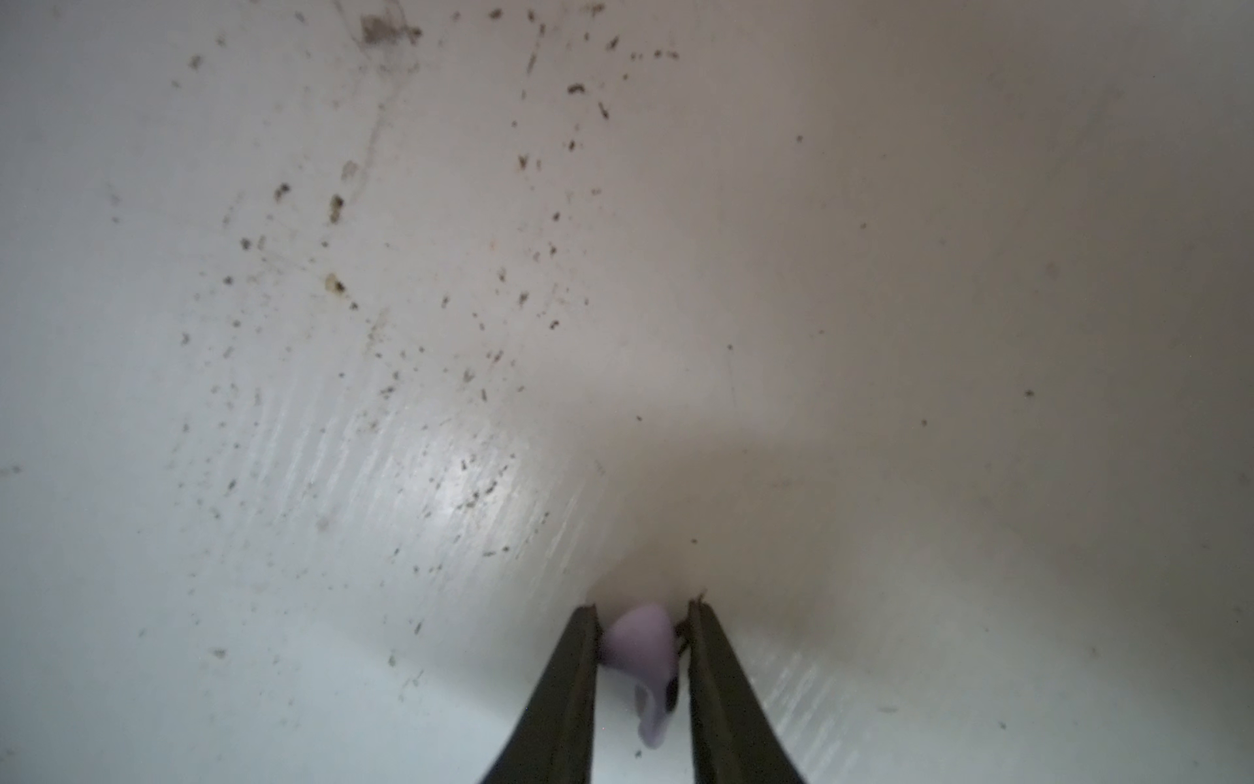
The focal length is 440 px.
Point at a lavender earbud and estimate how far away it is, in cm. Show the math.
Position in the image: (637, 641)
Edge pixels: (622, 615), (672, 711)
Size in the image = √((672 - 622)² + (711 - 615)²) = 108 px
Real size ≈ 2.2 cm
Depth = focal length · real size / size in the image = 440 · 2.2 / 108 = 9.0 cm
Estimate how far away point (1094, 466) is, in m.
0.10
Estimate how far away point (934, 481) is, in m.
0.10
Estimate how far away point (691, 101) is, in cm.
8.4
